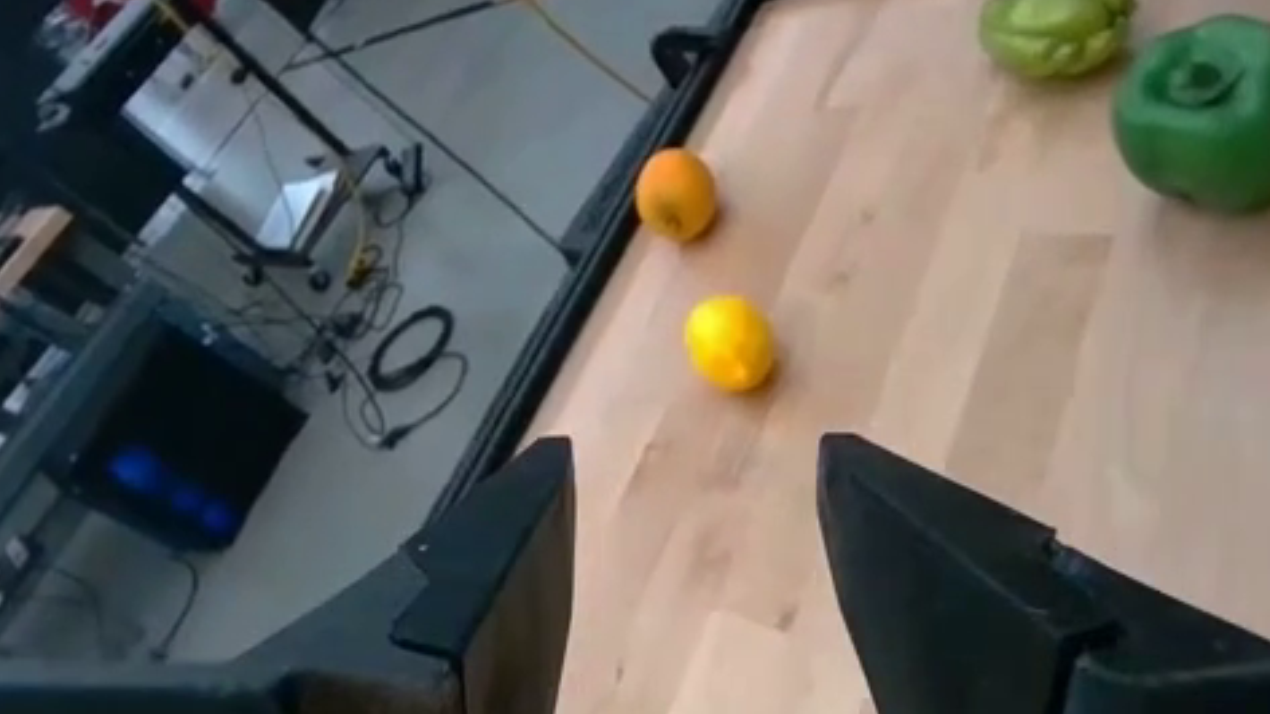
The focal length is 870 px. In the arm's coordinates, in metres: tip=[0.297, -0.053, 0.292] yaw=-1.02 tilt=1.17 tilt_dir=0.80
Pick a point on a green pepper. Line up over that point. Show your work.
Green pepper: at (1220, 92)
Going straight down, the gripper lands: below the image
Gap right in the image ~ 0.165 m
Gap up in the image ~ 0.276 m
Image right, in the arm's axes = (cos(yaw), sin(yaw)) = (cos(-1.02), sin(-1.02)) = (0.523, -0.852)
Image up, in the arm's axes = (-sin(yaw), cos(yaw)) = (0.852, 0.523)
Move = gap right * image right + gap up * image up = 0.165 * (0.523, -0.852) + 0.276 * (0.852, 0.523) = (0.321, 0.004) m
Goal = tip + move = (0.297, -0.053) + (0.321, 0.004) = (0.618, -0.049) m
Length of the move = sqrt(0.321**2 + 0.004**2) = 0.321 m
Lined up already (within 0.02 m)? 0.321 >= 0.02, so no
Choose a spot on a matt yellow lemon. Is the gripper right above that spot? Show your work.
Matt yellow lemon: at (728, 336)
Going straight down, the gripper lands: below the image
Gap right in the image ~ -0.094 m
Gap up in the image ~ 0.286 m
Image right, in the arm's axes = (cos(yaw), sin(yaw)) = (cos(-1.02), sin(-1.02)) = (0.523, -0.852)
Image up, in the arm's axes = (-sin(yaw), cos(yaw)) = (0.852, 0.523)
Move = gap right * image right + gap up * image up = -0.094 * (0.523, -0.852) + 0.286 * (0.852, 0.523) = (0.195, 0.230) m
Goal = tip + move = (0.297, -0.053) + (0.195, 0.230) = (0.492, 0.177) m
Length of the move = sqrt(0.195**2 + 0.230**2) = 0.302 m
Lined up (within 0.02 m)? 0.302 >= 0.02, so no
